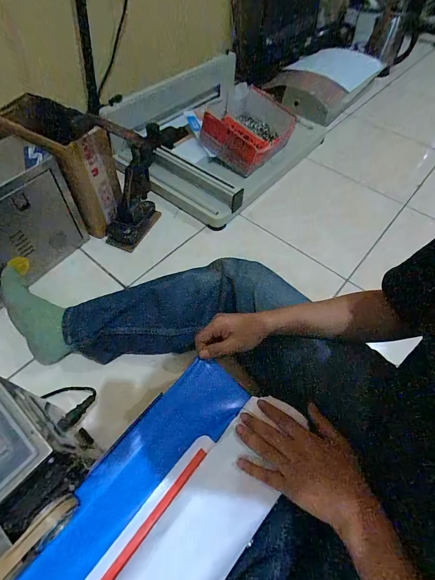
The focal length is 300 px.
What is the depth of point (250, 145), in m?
0.88
